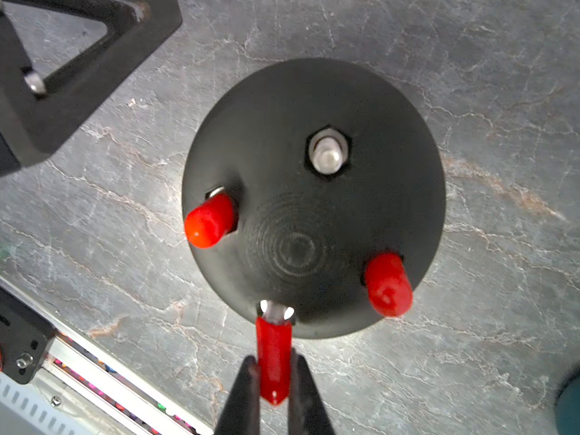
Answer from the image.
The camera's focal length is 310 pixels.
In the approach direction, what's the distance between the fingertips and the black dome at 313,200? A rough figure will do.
2 cm
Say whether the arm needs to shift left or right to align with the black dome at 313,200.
right
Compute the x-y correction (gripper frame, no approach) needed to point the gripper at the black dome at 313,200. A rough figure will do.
right 1 cm and up 5 cm
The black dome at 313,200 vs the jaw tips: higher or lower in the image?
higher
